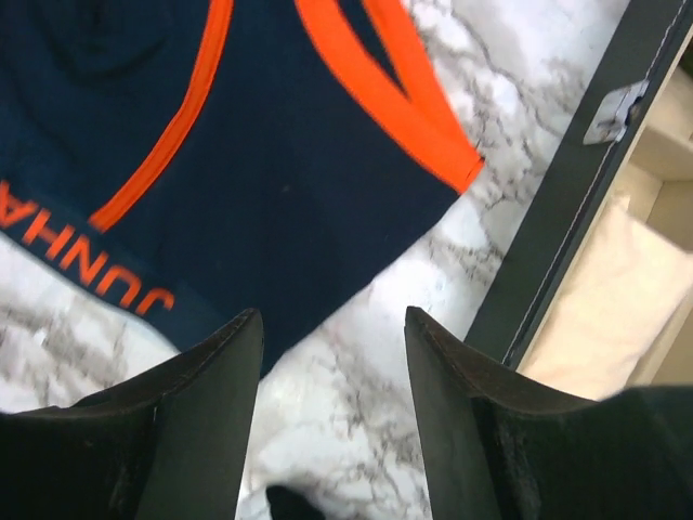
For the underwear located at column 212, row 159 to switch to the other side of the gripper, must it move right or left in the camera's view?
right
Cropping away the half of the image with the underwear located at column 212, row 159, which half would be kept, right or left?
right
